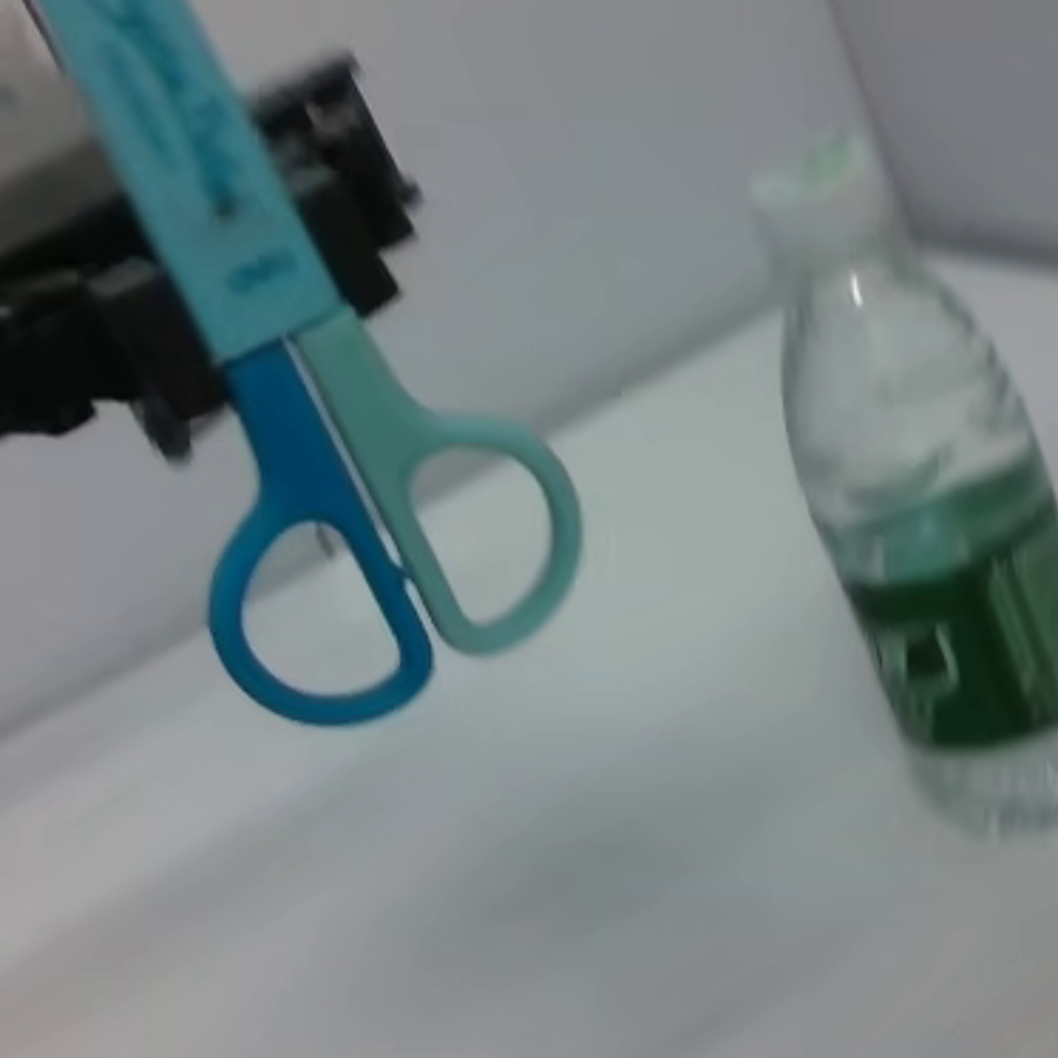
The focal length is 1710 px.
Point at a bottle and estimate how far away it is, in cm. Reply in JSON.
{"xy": [948, 548], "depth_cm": 41.7}
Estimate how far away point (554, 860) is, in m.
0.53
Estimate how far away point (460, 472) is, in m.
0.91
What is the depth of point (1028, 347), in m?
0.75
